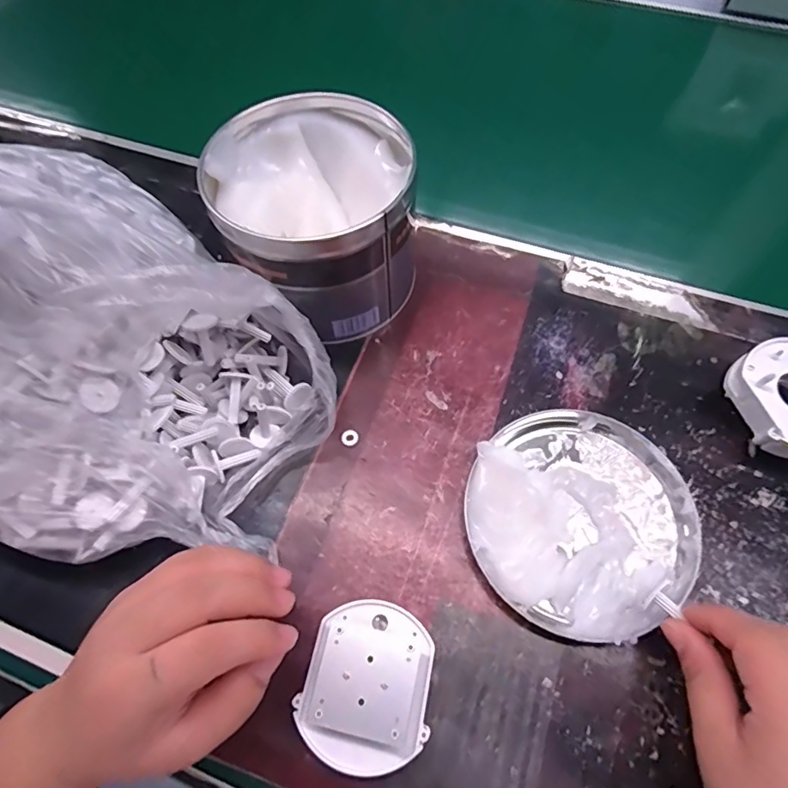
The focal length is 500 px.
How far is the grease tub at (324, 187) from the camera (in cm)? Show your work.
Endpoints: (326, 93), (326, 345)
True size ≈ 17.0 cm
Size in the image = 345 − 93 = 252 px
Distance = focal length × true size ÷ size in the image = 500 × 17.0 ÷ 252 = 33.7 cm
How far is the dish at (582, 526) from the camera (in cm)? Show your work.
Endpoints: (464, 526), (701, 526)
True size ≈ 13.5 cm
Size in the image = 701 − 464 = 237 px
Distance = focal length × true size ÷ size in the image = 500 × 13.5 ÷ 237 = 28.5 cm
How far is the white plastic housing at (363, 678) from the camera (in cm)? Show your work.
Endpoints: (363, 599), (363, 778)
True size ≈ 8.7 cm
Size in the image = 778 − 599 = 179 px
Distance = focal length × true size ÷ size in the image = 500 × 8.7 ÷ 179 = 24.3 cm
